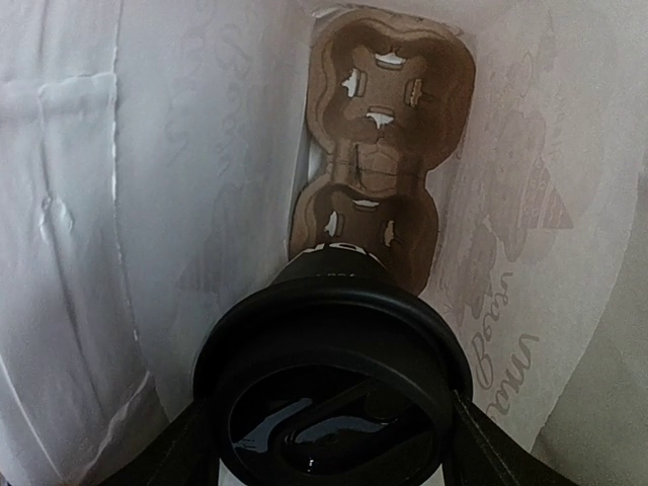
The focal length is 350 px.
Estimate the true distance between the takeout coffee at (x=334, y=376) and point (x=280, y=403). Use a full sentence. The actual distance between the takeout coffee at (x=334, y=376) and point (x=280, y=403) is close to 0.017 m.
Estimate the true distance between point (x=378, y=324) and point (x=457, y=392). Use a full sentence. The actual distance between point (x=378, y=324) and point (x=457, y=392) is close to 0.035 m.
Estimate the true distance between point (x=332, y=432) and point (x=305, y=415). Use a full sentence. The actual distance between point (x=332, y=432) and point (x=305, y=415) is close to 0.010 m.
Estimate the true distance between point (x=416, y=389) and point (x=162, y=455). Use a full sentence. The actual distance between point (x=416, y=389) and point (x=162, y=455) is close to 0.062 m.
